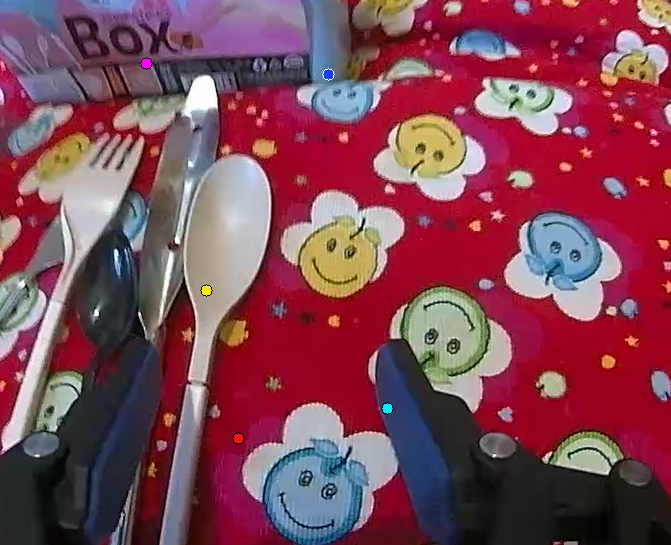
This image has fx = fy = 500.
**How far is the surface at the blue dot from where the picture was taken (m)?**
That's 0.209 metres.

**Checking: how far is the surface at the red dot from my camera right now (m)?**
The surface at the red dot sits about 0.132 metres away.

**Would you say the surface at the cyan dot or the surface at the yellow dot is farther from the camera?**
The surface at the yellow dot is further away.

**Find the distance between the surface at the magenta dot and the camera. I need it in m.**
It's about 0.199 metres away.

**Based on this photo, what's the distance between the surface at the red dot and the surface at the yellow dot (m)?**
Approximately 0.047 metres.

